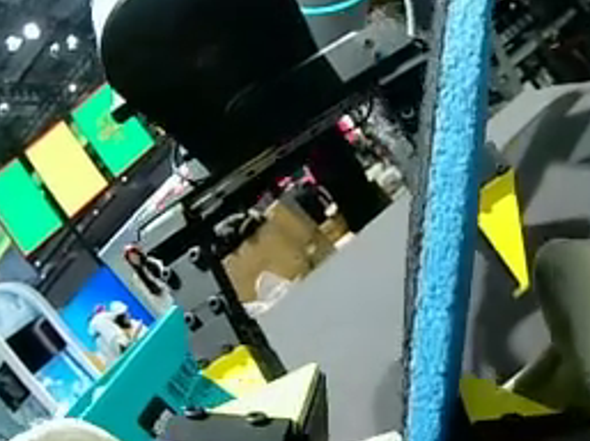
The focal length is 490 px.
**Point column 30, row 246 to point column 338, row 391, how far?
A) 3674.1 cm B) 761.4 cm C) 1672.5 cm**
B

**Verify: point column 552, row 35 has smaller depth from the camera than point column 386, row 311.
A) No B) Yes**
A

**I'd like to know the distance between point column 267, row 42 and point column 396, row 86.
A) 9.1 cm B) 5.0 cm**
B

